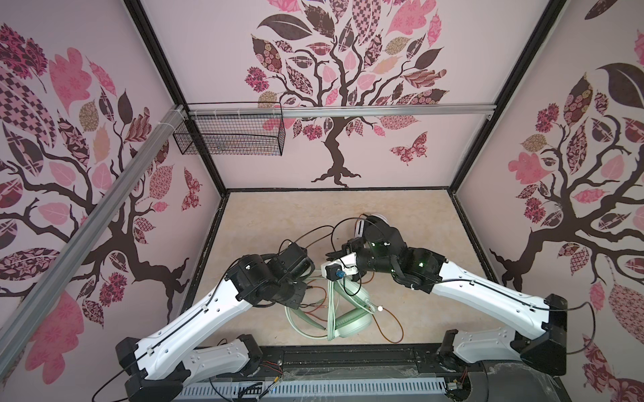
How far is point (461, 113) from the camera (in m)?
1.003
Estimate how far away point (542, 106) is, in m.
0.748
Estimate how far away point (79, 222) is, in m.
0.549
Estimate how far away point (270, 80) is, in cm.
86.5
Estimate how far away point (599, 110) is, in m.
0.605
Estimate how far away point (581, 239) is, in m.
0.654
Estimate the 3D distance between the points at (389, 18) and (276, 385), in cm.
114.2
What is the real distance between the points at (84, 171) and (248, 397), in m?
0.732
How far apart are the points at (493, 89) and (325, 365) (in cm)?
113.5
